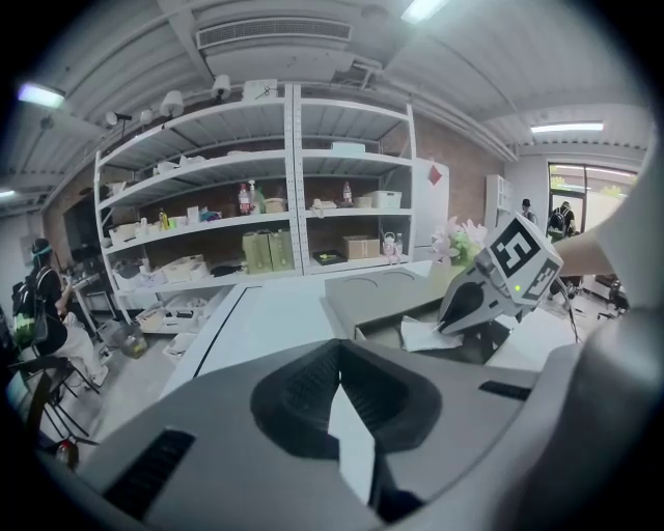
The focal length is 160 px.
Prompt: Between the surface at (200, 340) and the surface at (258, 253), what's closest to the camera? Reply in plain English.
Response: Between the surface at (258, 253) and the surface at (200, 340), the nearer to the camera turns out to be the surface at (200, 340).

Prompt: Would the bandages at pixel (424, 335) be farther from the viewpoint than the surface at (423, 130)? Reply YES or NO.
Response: NO

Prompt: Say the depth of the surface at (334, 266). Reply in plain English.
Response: The camera is separated from the surface at (334, 266) by 1214 mm.

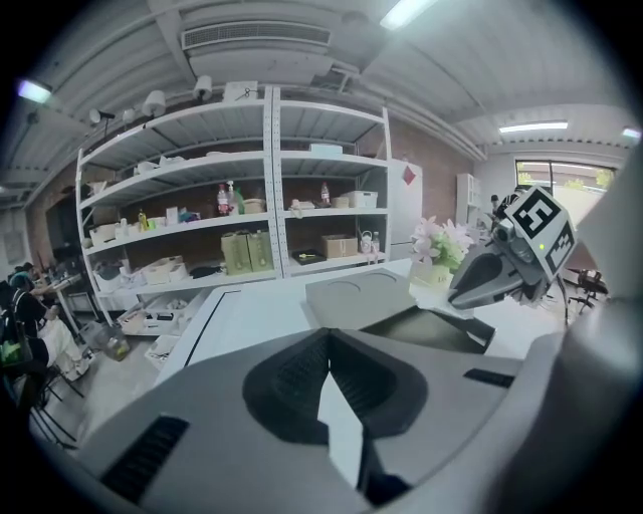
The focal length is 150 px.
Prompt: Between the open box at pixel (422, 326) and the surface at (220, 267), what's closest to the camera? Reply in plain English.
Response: Between the surface at (220, 267) and the open box at pixel (422, 326), the nearer to the camera turns out to be the open box at pixel (422, 326).

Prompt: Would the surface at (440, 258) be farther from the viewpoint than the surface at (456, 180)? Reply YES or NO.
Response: NO

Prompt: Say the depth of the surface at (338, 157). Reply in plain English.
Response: The camera is separated from the surface at (338, 157) by 1012 mm.

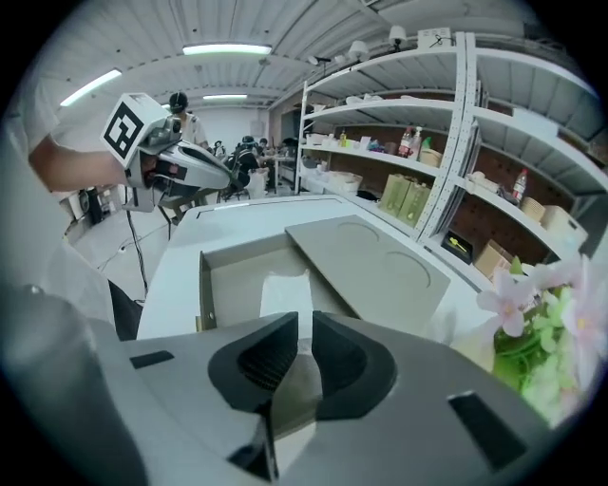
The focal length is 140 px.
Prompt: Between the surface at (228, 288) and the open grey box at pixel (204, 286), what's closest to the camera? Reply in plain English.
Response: Between the open grey box at pixel (204, 286) and the surface at (228, 288), the nearer to the camera turns out to be the open grey box at pixel (204, 286).

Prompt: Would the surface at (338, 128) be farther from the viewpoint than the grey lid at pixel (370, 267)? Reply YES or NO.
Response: YES

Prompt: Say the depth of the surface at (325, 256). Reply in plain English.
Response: The camera is separated from the surface at (325, 256) by 194 mm.

